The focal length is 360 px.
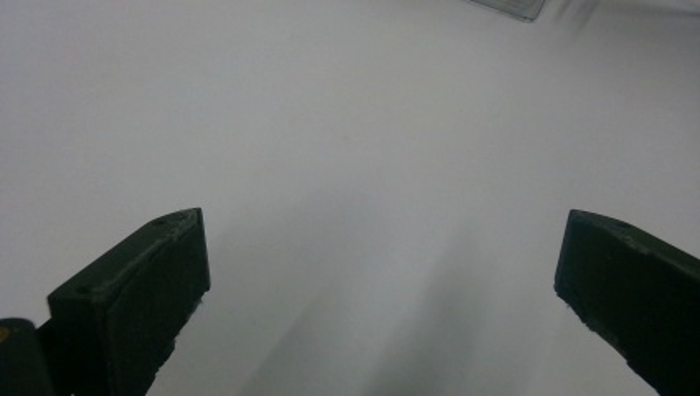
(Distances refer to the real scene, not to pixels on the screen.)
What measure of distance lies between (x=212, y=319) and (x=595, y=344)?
0.146m

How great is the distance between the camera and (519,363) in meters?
0.131

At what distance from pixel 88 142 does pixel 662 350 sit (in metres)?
0.229

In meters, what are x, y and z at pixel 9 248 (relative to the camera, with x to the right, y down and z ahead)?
(-0.137, 0.020, 0.143)

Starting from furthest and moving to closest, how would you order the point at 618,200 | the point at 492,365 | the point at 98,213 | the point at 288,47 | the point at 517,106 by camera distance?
the point at 288,47, the point at 517,106, the point at 618,200, the point at 98,213, the point at 492,365

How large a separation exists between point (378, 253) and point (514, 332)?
6.1 cm

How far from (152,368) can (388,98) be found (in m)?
0.185

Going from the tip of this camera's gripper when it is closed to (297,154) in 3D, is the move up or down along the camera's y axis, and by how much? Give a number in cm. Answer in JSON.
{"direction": "up", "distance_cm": 3.0}

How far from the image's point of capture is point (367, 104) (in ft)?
0.691

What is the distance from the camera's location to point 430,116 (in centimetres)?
20.9

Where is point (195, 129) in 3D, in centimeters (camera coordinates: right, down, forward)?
(-8.2, -3.6, 18.9)

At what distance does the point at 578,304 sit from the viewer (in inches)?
3.34

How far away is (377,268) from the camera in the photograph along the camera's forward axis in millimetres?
149

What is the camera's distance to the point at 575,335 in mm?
138

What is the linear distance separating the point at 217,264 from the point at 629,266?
0.133m

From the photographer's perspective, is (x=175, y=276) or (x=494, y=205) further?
(x=494, y=205)

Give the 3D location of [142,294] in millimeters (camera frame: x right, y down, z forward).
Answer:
(-37, 17, 63)

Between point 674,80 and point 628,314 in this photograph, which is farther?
point 674,80

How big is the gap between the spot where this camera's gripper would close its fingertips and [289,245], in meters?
0.054

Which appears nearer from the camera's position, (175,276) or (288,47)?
(175,276)

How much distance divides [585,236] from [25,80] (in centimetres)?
28.1

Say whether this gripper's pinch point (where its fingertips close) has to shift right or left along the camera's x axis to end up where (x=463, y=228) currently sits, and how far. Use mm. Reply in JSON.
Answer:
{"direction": "right", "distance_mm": 42}

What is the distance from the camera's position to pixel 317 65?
9.10 inches

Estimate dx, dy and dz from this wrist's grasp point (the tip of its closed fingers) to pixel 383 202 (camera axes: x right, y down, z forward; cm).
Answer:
(0.6, -0.6, 5.6)

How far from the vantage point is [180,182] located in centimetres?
16.8

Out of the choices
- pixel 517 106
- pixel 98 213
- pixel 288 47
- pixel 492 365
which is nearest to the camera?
pixel 492 365

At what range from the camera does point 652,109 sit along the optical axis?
0.228 metres
